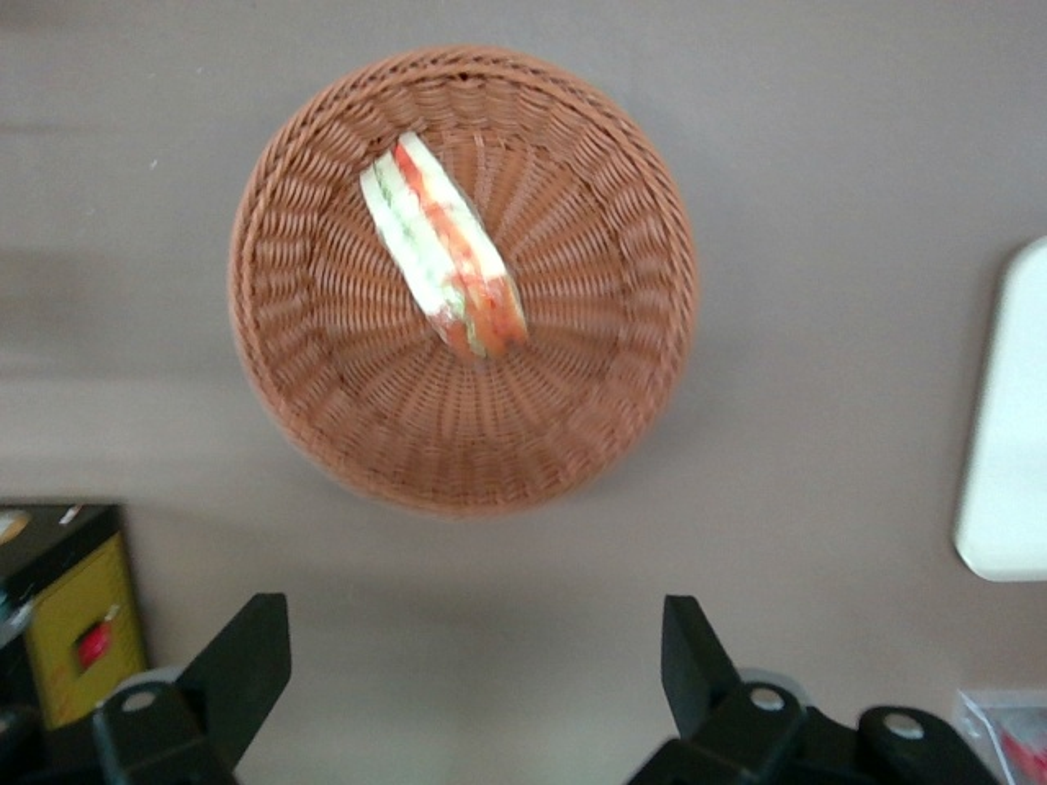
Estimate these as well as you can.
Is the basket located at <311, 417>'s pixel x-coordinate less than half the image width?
yes
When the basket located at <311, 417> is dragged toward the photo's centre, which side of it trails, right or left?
left
